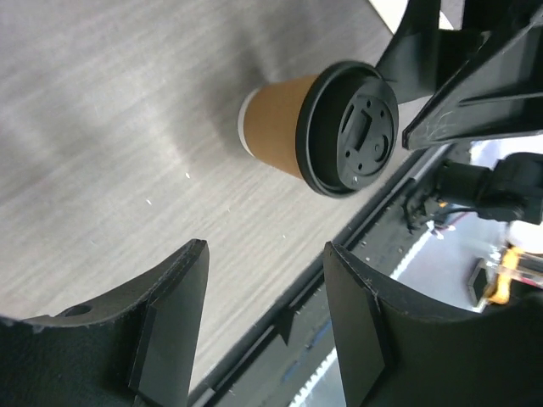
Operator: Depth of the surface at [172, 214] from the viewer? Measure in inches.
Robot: 10.0
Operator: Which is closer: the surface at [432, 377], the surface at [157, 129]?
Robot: surface at [432, 377]
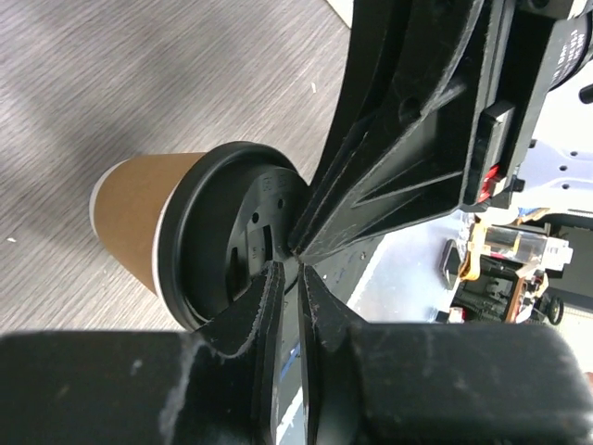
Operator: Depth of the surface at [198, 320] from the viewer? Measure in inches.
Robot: 5.5
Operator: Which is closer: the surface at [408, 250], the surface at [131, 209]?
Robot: surface at [131, 209]
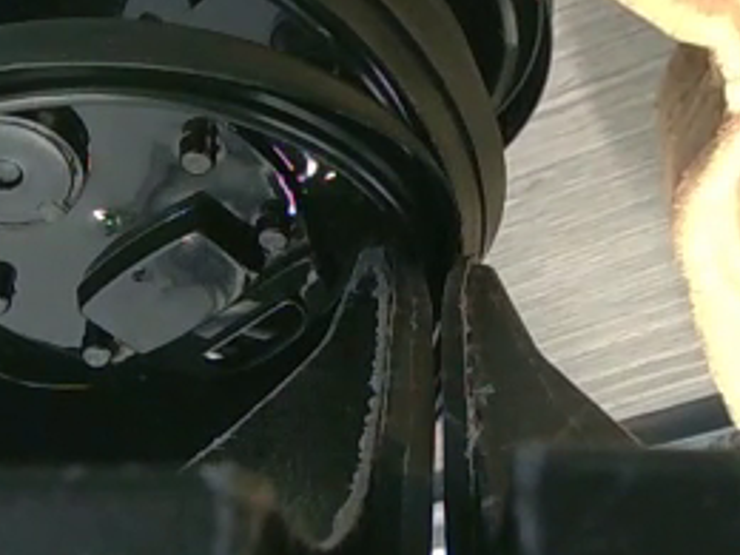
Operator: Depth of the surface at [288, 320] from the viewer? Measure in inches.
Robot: 6.1
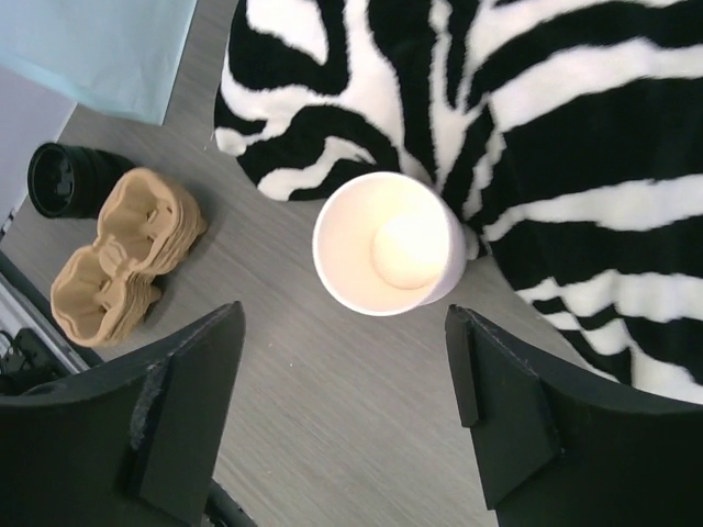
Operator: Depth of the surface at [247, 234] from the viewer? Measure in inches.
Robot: 20.5
